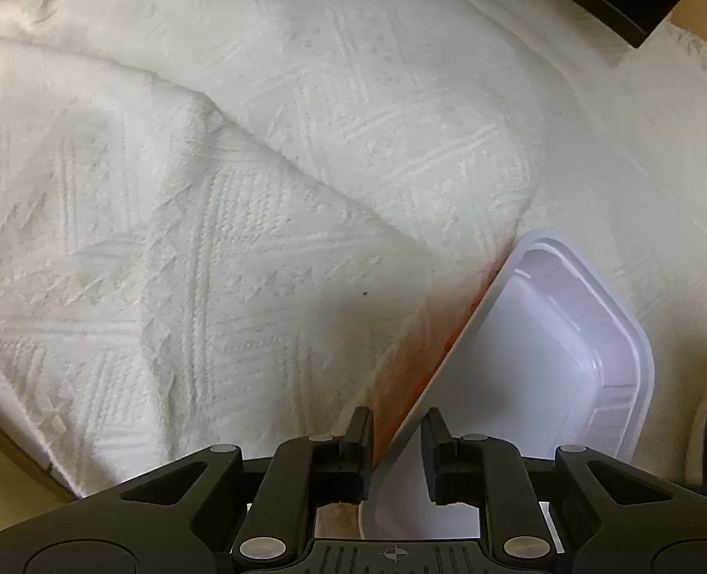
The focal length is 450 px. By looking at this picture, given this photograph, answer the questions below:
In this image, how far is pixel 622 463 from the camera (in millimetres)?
76

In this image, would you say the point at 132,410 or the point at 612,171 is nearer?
the point at 132,410

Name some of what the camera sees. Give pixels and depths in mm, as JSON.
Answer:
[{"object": "white rectangular bowl", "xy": [536, 369], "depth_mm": 205}, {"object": "white tablecloth", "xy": [212, 184], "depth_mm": 201}]

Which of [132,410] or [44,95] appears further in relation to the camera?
[44,95]

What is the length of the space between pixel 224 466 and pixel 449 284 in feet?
0.537

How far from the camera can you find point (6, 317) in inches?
6.29

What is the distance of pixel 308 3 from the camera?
23.9 centimetres

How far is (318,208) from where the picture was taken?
0.216 m

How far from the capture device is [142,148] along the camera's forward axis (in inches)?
7.77

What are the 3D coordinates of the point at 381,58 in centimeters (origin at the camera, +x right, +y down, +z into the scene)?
(1.4, -13.5, 24.2)

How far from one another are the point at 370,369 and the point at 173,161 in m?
0.135

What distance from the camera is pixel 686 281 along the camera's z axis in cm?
30.4

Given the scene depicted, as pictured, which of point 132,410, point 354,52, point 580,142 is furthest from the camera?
point 580,142

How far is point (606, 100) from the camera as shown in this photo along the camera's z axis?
31.7 centimetres

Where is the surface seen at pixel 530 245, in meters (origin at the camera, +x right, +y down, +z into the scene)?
(0.080, -0.020, 0.194)

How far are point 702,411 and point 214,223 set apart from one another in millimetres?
317

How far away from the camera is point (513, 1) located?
0.291m

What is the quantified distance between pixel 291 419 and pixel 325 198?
10.5cm
